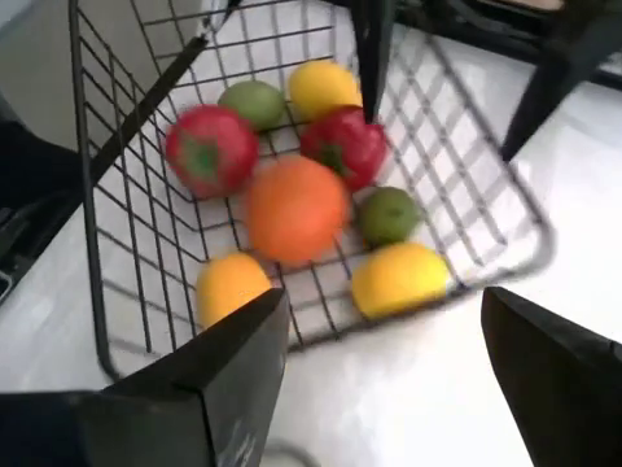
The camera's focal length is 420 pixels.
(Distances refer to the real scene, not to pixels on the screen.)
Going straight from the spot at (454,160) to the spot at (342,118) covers 125 mm.
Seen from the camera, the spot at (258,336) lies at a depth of 83 mm.
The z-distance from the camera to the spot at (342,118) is 322 mm.
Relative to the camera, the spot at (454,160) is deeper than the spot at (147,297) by 59 mm.
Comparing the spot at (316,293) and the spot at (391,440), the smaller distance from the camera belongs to the spot at (391,440).
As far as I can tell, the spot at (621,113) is 411 mm from the camera.
